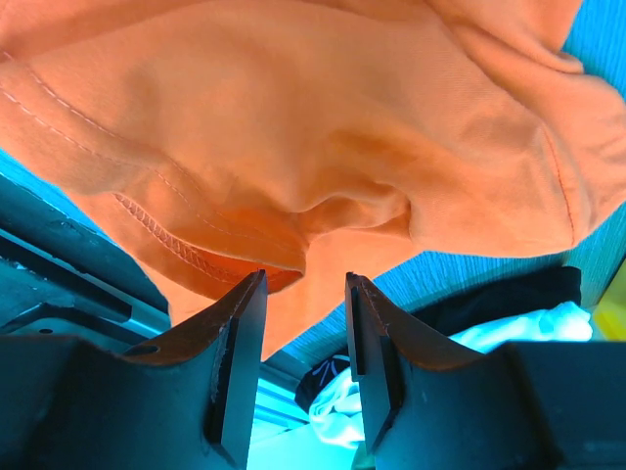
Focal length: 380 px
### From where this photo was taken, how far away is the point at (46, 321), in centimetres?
The point at (46, 321) appears at a camera distance of 20.7 centimetres.

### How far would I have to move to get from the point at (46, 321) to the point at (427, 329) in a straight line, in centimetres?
Going straight from the point at (46, 321) to the point at (427, 329) covers 21.1 centimetres.

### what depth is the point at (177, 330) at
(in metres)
Looking through the camera, the point at (177, 330) is about 0.087 metres away.

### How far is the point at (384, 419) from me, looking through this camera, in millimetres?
The distance from the camera to the point at (384, 419) is 77 millimetres.

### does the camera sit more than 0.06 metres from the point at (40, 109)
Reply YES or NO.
YES

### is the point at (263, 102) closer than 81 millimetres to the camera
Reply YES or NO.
NO

